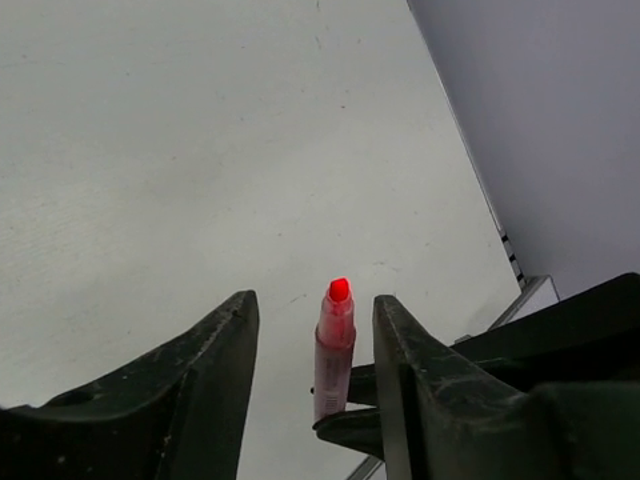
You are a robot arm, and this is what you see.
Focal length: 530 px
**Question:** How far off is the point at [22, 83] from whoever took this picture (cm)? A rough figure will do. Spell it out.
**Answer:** thirty-four centimetres

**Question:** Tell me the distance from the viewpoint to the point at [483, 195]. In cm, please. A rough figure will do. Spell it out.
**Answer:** sixty-eight centimetres

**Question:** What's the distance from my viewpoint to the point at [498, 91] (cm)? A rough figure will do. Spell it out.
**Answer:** sixty-eight centimetres

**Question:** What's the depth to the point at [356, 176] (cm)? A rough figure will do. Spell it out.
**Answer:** fifty-two centimetres

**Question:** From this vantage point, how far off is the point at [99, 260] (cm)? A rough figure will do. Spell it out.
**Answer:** thirty-five centimetres

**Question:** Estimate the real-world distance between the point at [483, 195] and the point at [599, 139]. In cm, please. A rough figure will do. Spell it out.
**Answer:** fifteen centimetres

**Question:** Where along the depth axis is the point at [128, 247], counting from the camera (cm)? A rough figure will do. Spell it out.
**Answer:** thirty-six centimetres

